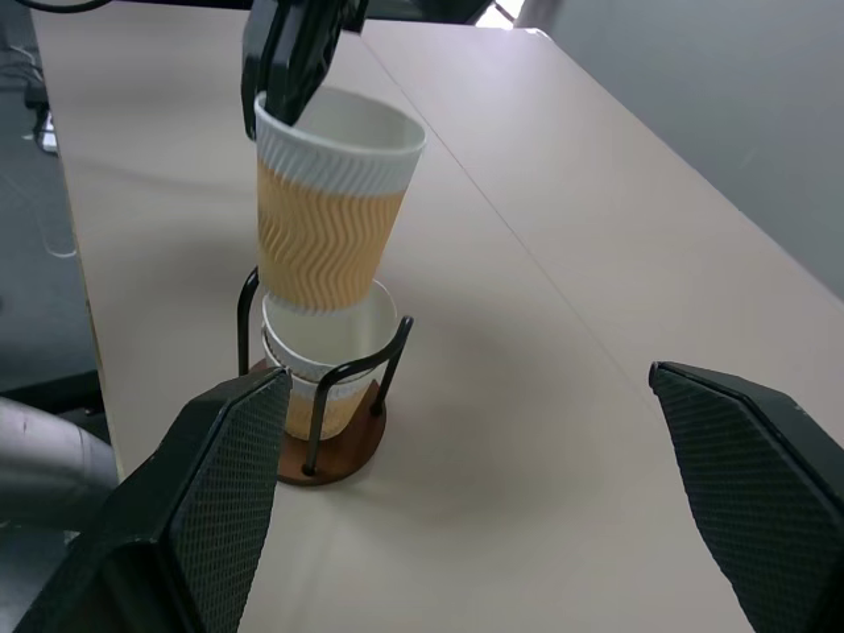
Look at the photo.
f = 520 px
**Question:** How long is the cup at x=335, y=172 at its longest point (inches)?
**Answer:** Measured end to end, the cup at x=335, y=172 is approximately 3.8 inches.

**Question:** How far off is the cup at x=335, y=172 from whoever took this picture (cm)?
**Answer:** Seen from the camera, the cup at x=335, y=172 lies at a depth of 19.0 centimeters.

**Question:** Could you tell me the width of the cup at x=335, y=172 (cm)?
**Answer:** The cup at x=335, y=172 measures 5.9 centimeters across.

